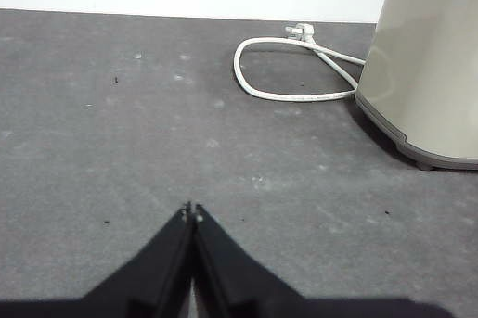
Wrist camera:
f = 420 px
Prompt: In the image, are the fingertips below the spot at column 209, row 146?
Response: Yes.

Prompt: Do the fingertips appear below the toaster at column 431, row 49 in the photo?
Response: Yes.

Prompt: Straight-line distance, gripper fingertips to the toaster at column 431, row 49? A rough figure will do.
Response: 31 cm.

